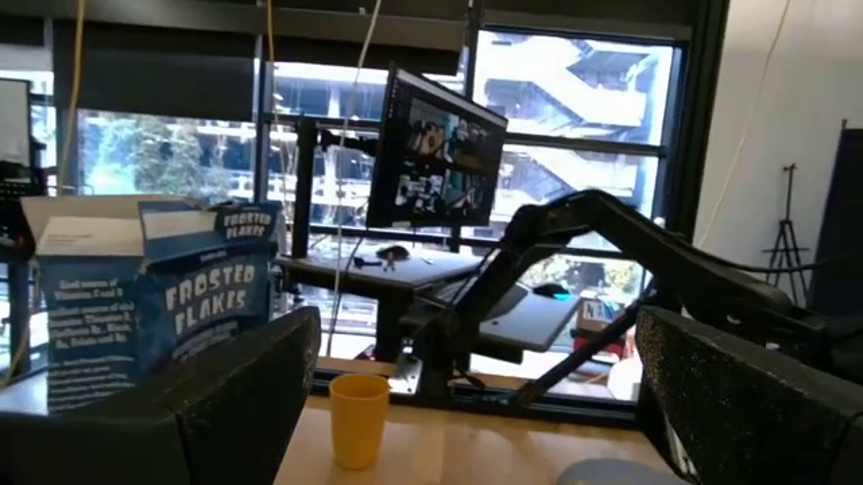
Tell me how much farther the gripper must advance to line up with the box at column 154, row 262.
19.9 centimetres
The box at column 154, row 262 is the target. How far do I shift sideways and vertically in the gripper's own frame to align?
21.8 centimetres to the left, 6.4 centimetres down
